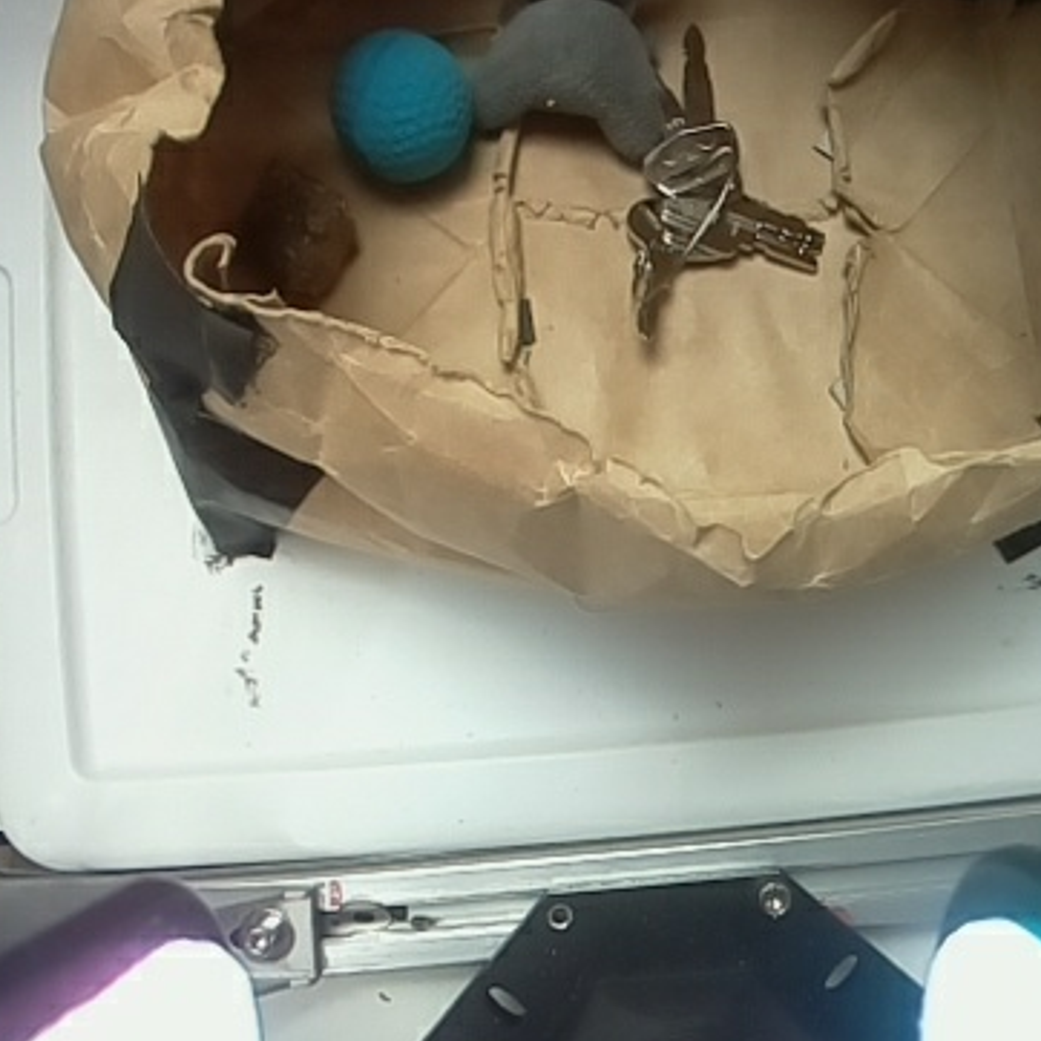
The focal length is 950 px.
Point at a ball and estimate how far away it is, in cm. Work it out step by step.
Position in the image: (401, 110)
Endpoints: (404, 30), (404, 185)
Size in pixels = 185 - 30 = 155 px
Real size ≈ 4.1 cm
Depth = focal length * real size / size in pixels = 950 * 4.1 / 155 = 25.1 cm
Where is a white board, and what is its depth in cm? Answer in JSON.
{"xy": [631, 717], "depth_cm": 27.9}
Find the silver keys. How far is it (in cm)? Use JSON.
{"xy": [697, 214], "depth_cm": 28.4}
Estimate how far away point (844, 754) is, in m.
0.278
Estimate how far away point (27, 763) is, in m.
0.283
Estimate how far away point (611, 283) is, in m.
0.288
